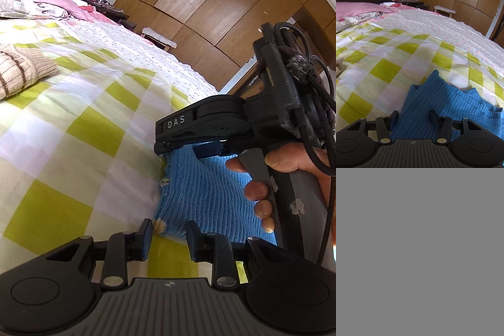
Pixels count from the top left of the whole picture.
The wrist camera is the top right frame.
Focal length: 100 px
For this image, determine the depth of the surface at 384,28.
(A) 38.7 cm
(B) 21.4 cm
(A) 38.7 cm
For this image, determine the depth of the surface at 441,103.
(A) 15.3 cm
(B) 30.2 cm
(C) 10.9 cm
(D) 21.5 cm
(A) 15.3 cm
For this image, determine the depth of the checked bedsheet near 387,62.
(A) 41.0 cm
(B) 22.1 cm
(B) 22.1 cm
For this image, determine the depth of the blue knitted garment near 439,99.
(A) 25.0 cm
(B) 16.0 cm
(B) 16.0 cm
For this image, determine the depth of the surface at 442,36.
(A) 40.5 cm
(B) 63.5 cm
(A) 40.5 cm
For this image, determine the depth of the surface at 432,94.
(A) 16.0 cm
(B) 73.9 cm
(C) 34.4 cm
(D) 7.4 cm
(A) 16.0 cm
